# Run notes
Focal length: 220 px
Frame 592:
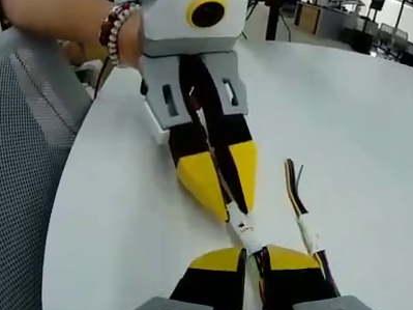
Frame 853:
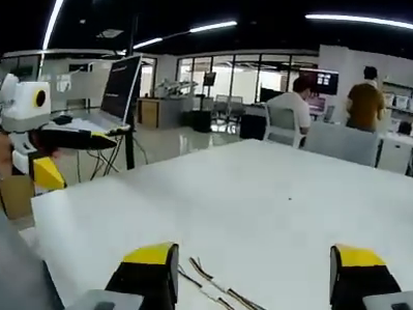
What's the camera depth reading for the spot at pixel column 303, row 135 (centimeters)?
About 235.2cm from the camera.

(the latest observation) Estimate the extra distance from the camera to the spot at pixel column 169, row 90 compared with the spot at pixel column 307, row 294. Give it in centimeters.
Depth difference is 507.8cm.

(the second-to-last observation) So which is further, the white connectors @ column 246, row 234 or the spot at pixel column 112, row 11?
That would be the spot at pixel column 112, row 11.

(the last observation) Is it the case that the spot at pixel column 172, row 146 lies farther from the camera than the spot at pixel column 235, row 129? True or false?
False.

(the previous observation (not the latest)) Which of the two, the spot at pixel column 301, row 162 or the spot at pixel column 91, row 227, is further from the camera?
The spot at pixel column 301, row 162 sits farther back.

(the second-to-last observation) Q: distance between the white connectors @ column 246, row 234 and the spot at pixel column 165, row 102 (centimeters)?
They're about 10.4cm apart.

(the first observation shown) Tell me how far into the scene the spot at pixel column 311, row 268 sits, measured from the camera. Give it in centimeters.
It's about 7.6cm away.

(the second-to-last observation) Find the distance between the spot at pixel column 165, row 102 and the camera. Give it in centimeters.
That's 14.9cm.

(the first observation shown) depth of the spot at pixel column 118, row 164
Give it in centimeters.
The camera is 21.0cm from the spot at pixel column 118, row 164.

